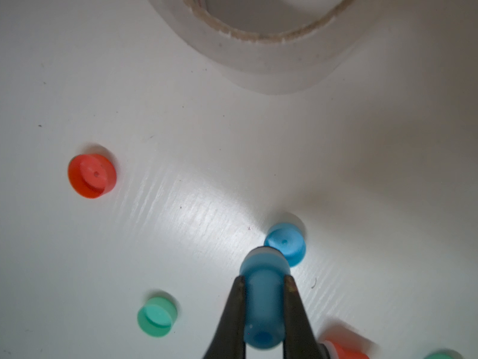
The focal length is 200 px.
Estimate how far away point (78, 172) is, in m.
0.132
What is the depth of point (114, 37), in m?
0.116
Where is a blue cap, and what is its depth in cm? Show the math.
Location: (284, 238)
Endpoints: (270, 227), (304, 255)
Size in the image = sqrt((304 - 270)^2 + (255 - 227)^2) = 44 px
Actual size ≈ 2.8 cm
Distance from the camera = focal length * actual size / size in the image = 200 * 2.8 / 44 = 12.7 cm
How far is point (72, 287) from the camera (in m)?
0.153
